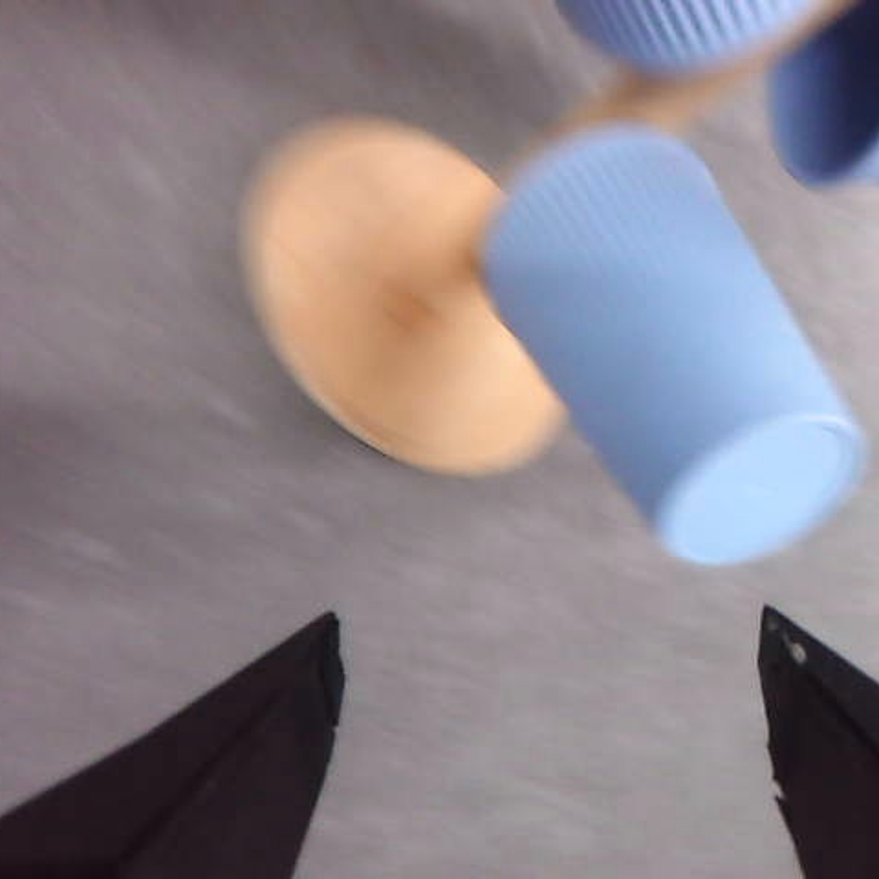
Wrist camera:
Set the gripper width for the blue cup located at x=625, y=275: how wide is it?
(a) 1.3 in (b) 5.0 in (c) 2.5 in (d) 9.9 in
c
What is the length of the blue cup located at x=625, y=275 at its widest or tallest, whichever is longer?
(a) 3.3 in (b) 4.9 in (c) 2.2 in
b
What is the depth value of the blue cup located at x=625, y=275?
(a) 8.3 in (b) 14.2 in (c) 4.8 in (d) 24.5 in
a
